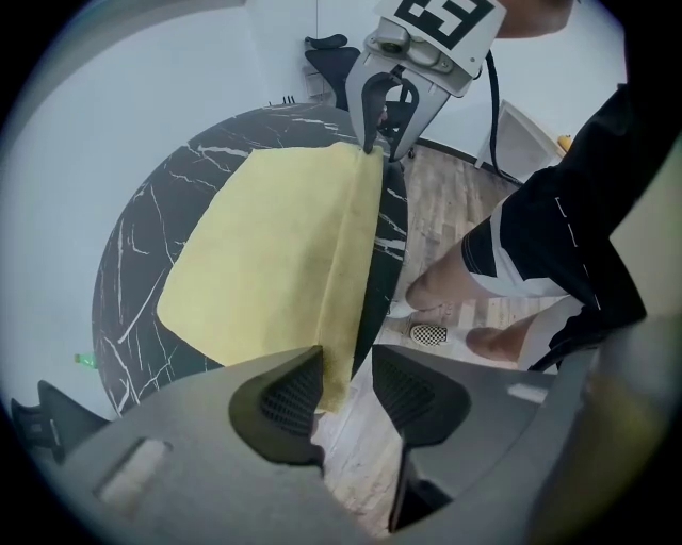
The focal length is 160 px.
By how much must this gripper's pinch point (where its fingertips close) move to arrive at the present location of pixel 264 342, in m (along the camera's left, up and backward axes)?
(0.072, -0.006, -0.007)

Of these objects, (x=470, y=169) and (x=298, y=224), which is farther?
(x=470, y=169)

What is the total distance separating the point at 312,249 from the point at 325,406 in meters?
0.122

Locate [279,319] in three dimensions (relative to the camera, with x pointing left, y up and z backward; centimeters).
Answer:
(5.1, -4.0, -11.9)

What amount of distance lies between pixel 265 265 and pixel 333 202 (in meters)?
0.090

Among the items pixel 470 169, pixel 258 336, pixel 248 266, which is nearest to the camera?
pixel 258 336

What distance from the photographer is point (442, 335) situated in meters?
0.664

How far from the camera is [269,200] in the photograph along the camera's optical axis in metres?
0.163

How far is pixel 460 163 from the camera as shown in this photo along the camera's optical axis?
1.208m

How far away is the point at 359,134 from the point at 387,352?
0.215 m

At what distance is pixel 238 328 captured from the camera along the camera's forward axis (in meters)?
0.117

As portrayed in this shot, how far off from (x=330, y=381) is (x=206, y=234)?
0.202 meters

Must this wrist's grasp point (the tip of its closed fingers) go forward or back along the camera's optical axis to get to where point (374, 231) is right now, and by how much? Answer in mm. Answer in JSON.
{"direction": "forward", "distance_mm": 33}

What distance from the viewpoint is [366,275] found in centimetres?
12.9

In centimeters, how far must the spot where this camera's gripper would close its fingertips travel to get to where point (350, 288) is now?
4.2

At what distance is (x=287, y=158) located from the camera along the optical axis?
0.631 ft

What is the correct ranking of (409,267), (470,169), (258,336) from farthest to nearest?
(470,169)
(409,267)
(258,336)

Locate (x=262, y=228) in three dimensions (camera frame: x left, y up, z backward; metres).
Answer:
(0.082, 0.041, -0.150)

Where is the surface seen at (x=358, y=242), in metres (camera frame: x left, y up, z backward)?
(-0.013, 0.024, -0.142)

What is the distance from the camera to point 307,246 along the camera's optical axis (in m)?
0.140

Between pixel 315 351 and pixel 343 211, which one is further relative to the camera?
pixel 343 211

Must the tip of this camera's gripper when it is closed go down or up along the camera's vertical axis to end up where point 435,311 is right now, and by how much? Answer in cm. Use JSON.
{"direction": "down", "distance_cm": 17.4}

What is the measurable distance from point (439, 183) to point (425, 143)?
0.590 metres

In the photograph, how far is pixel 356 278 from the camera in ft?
0.430

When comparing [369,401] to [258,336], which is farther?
[369,401]

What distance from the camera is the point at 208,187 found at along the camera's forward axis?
0.188 m

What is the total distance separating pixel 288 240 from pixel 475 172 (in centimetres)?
191.4
